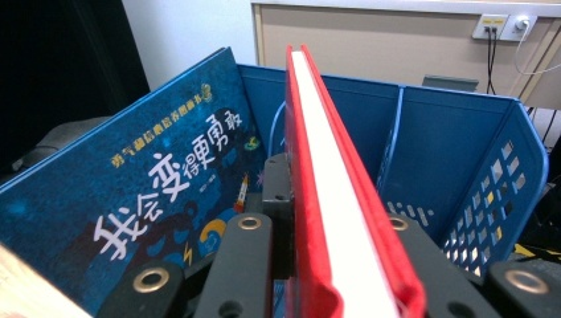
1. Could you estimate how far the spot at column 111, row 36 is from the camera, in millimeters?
1344 millimeters
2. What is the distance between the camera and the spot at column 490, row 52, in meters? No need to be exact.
1.12 meters
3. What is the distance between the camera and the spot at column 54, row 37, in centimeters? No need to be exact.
134 centimeters
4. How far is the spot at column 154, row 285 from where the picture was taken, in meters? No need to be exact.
0.06 meters
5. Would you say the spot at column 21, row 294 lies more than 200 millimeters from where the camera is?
yes
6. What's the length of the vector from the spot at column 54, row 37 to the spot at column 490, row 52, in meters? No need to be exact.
1.91 meters
